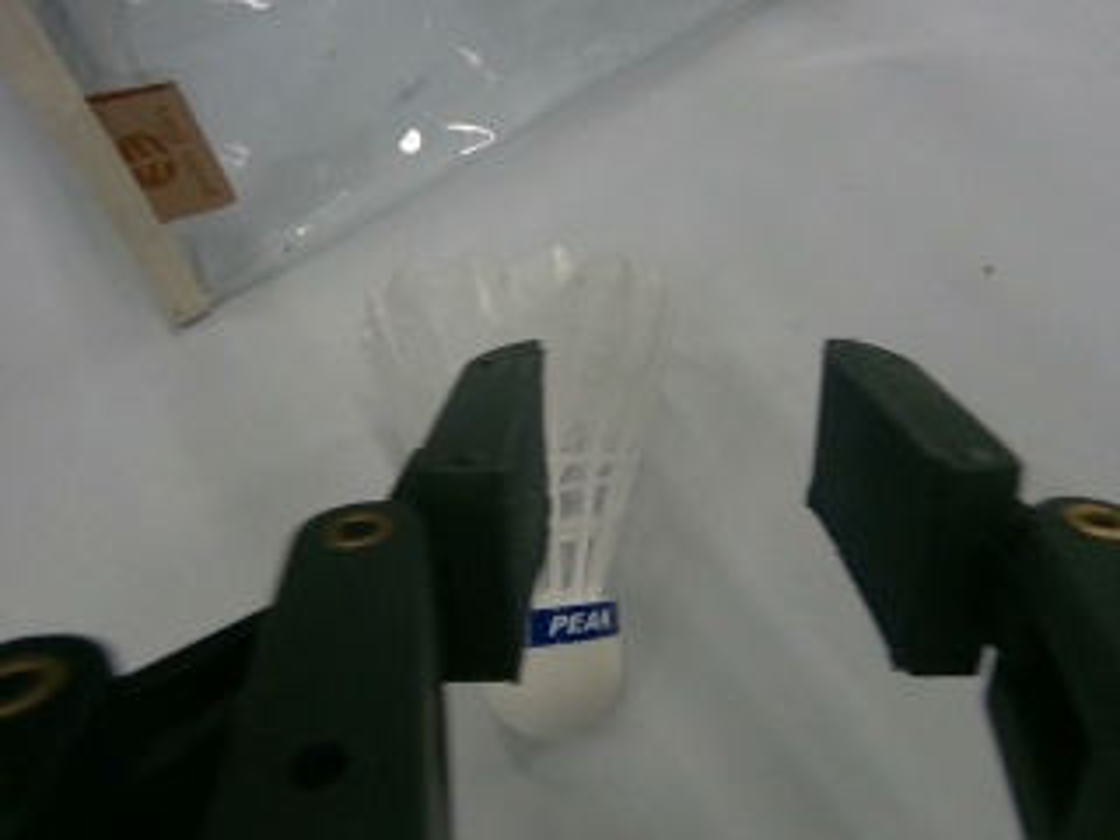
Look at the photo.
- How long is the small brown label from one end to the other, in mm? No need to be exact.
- My estimate is 30 mm.
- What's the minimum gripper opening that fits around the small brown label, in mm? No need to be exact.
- About 17 mm across.
